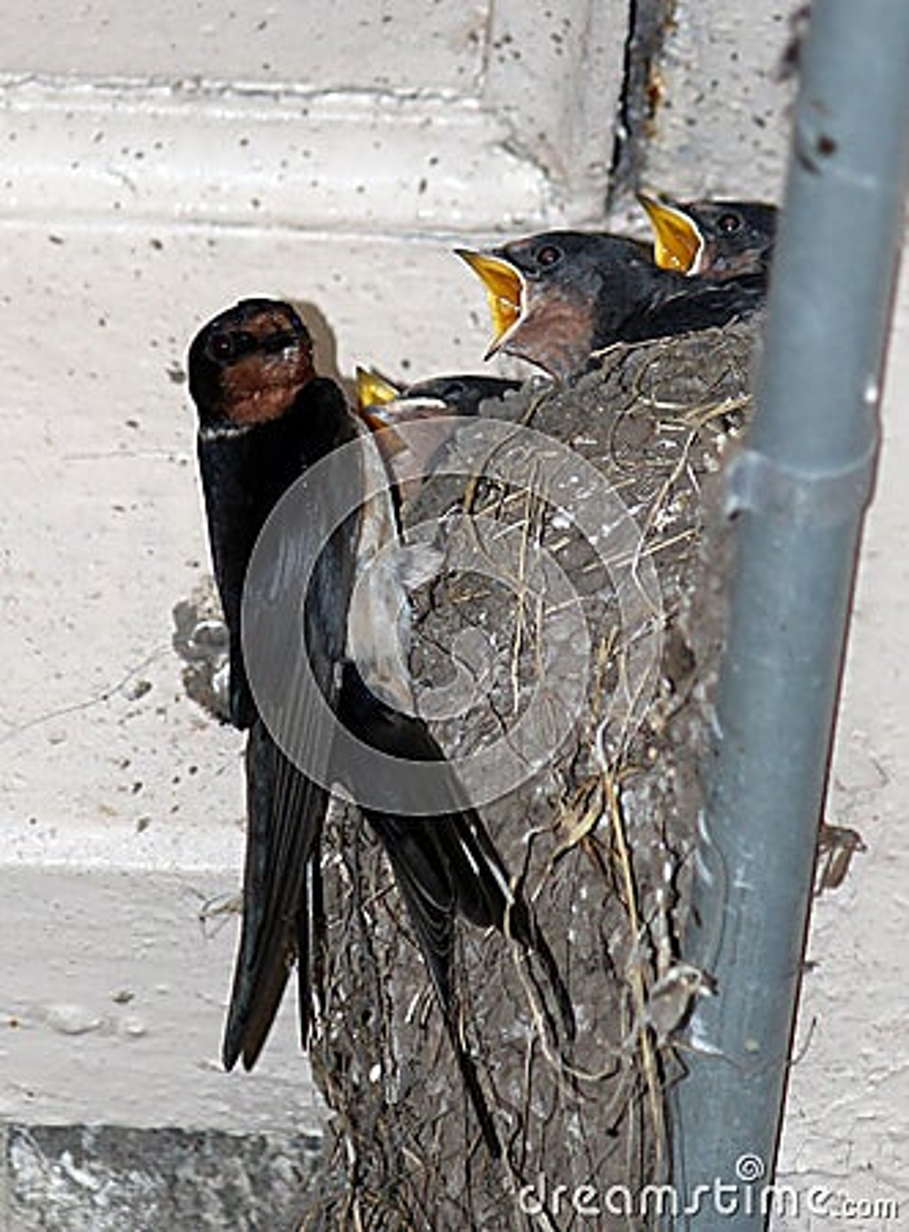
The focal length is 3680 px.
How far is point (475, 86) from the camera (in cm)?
74.3
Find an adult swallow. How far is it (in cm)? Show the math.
Location: (354, 685)
Endpoints: (247, 299), (494, 1153)
Apparent size = sqrt((494 - 247)**2 + (1153 - 299)**2) = 889 px
Real size ~ 17.6 cm
Distance = focal length * real size / apparent size = 3680 * 17.6 / 889 = 72.9 cm
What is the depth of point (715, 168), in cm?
77.1
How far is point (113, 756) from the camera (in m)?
0.789
